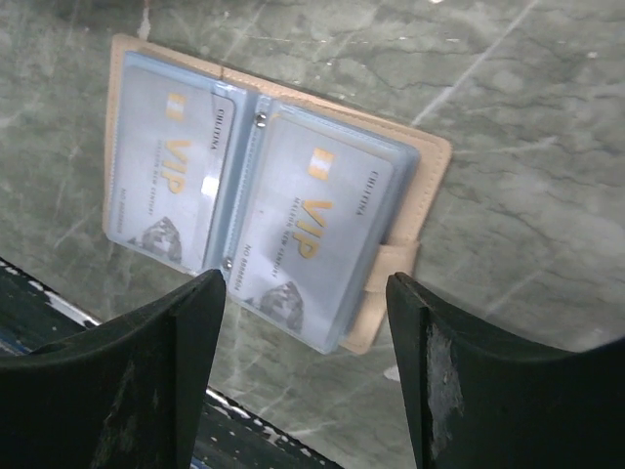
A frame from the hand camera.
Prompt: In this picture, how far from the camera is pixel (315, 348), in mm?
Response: 185 mm

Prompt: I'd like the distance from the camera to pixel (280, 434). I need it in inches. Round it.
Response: 9 in

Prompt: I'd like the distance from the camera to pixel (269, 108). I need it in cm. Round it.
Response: 16 cm

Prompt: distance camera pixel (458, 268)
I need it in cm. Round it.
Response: 16 cm

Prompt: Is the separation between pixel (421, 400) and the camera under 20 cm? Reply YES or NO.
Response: YES

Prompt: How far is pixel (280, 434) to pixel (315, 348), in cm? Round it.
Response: 7 cm

